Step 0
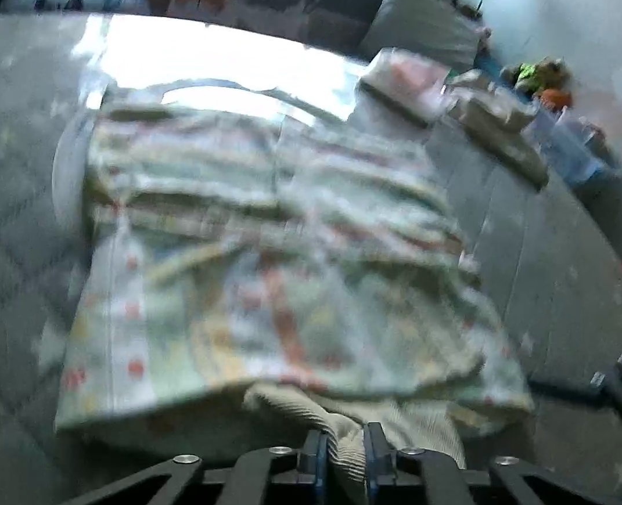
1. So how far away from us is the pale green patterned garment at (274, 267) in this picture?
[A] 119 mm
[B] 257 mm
B
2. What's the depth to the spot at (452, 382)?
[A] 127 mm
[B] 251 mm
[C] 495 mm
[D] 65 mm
B
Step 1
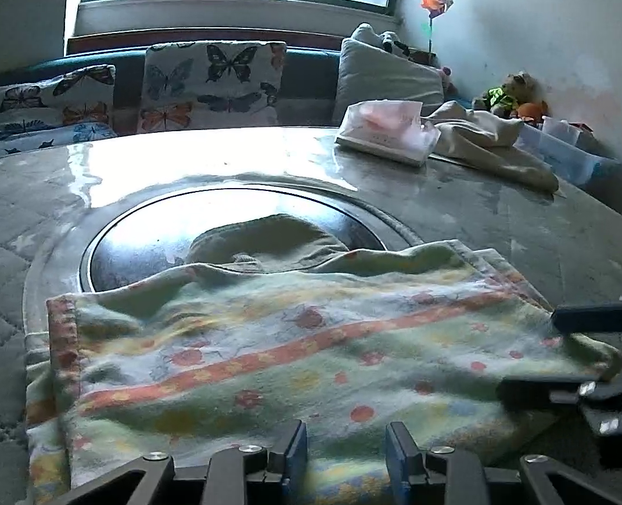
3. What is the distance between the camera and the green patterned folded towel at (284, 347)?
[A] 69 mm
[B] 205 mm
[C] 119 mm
B
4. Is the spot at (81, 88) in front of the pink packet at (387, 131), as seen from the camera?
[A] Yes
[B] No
B
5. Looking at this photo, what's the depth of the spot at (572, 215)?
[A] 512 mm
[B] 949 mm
A
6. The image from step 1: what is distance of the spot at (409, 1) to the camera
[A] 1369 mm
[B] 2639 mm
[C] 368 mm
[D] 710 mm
B
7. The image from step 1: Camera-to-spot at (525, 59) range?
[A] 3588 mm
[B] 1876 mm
B
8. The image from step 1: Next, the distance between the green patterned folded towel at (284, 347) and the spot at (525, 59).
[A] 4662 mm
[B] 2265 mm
B
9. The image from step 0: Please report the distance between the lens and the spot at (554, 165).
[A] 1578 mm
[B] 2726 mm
A
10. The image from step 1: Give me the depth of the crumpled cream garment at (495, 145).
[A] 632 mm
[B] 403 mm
A
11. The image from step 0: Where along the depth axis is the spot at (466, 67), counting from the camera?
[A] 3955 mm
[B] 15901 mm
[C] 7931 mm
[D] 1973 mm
D
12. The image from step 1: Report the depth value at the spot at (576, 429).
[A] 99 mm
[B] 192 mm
B
